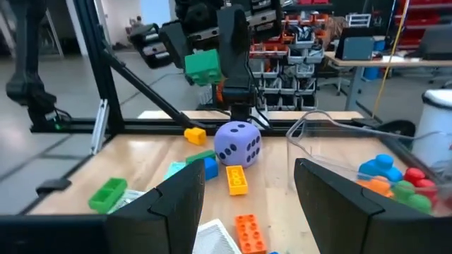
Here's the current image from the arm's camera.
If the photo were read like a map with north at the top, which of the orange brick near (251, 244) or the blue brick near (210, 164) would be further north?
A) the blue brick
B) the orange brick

A) the blue brick

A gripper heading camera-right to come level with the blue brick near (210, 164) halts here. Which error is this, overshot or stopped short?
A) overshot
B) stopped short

A) overshot

